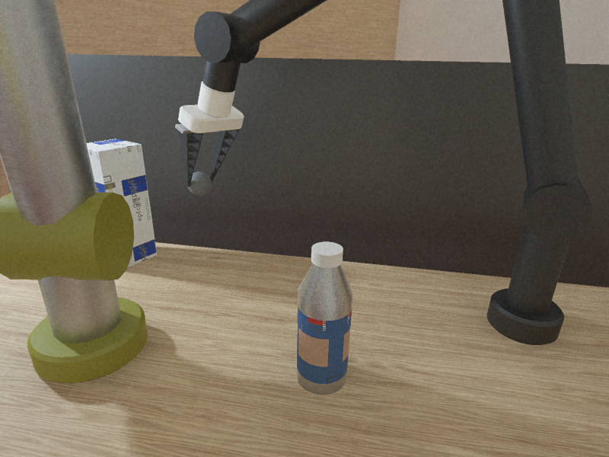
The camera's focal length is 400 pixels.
(1) The bottle at (323, 322) is how far from the camera?
Solution: Around 0.379 m.
(2) Estimate the real-world distance between the bottle at (323, 322) and the ball at (200, 183).
Solution: About 0.416 m apart.
(3) Which is farther from the spot the photo was taken from, the ball at (200, 183) or the spot at (336, 326)?
Solution: That's the ball at (200, 183).
(4) distance from camera to the spot at (530, 241)?
Solution: Depth: 0.471 m.
(5) How far is the spot at (530, 241) located from the spot at (428, 189)?
Solution: approx 0.323 m
(6) What's the depth of the spot at (112, 351) in this frame?
Solution: Maybe 0.427 m.
